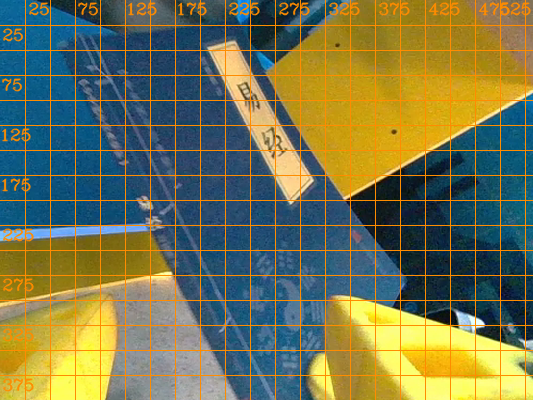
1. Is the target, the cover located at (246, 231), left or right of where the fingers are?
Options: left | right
right
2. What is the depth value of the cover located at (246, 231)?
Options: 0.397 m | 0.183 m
0.183 m
